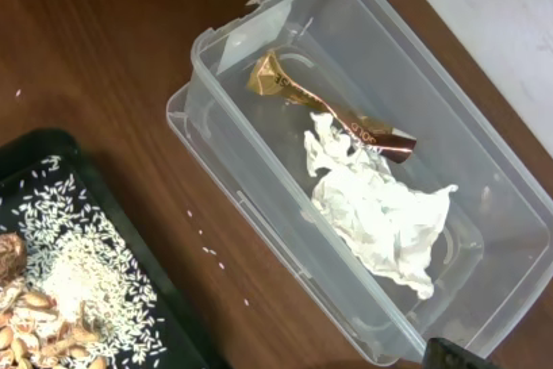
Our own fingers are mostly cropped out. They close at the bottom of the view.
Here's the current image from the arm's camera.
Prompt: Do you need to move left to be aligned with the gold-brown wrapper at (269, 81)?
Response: No.

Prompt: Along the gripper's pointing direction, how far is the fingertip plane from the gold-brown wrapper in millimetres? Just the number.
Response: 365

